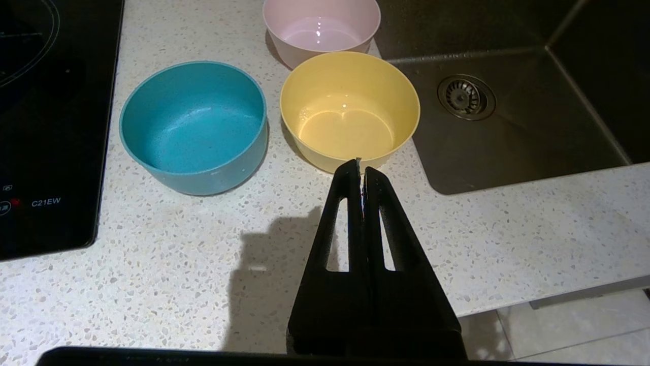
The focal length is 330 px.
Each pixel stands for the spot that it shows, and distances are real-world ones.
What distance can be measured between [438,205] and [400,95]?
104 millimetres

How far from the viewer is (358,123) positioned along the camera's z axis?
1.065 feet

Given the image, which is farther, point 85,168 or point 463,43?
point 463,43

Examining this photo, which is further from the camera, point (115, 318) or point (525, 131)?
point (525, 131)

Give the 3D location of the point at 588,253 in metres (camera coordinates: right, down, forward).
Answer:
(0.223, 0.056, 0.278)

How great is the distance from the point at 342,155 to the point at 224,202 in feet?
0.374

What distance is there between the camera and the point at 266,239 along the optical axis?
26.8 centimetres

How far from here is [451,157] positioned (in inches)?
23.28

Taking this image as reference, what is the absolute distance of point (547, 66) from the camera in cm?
70.6

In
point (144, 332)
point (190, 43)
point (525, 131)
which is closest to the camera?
point (144, 332)

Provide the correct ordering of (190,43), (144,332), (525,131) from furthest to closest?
(525,131) → (190,43) → (144,332)

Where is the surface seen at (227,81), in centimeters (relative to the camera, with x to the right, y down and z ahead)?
(-8.8, -9.5, 29.3)

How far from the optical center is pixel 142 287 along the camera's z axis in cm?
24.5

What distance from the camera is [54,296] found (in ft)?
0.783

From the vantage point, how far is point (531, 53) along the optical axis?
0.721 m

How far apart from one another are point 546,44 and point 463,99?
10.12 inches

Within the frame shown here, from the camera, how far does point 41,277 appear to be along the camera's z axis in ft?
0.799

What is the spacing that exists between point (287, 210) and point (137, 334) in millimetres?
140

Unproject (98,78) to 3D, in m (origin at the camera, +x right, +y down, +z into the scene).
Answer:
(-0.226, -0.108, 0.324)

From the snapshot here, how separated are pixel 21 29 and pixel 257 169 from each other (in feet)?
1.003

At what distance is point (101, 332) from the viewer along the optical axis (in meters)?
0.230

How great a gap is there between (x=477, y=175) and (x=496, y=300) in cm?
36.6

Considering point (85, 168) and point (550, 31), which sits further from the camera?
point (550, 31)
